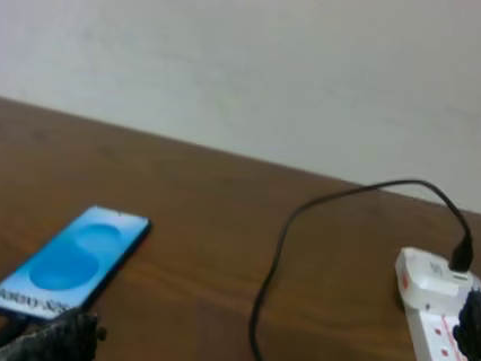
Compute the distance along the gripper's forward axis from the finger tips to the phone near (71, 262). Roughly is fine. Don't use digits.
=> Twenty-one centimetres
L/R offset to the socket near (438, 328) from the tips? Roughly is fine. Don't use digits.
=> Right fifteen centimetres
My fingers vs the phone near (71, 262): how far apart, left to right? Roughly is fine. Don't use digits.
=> Left eighteen centimetres
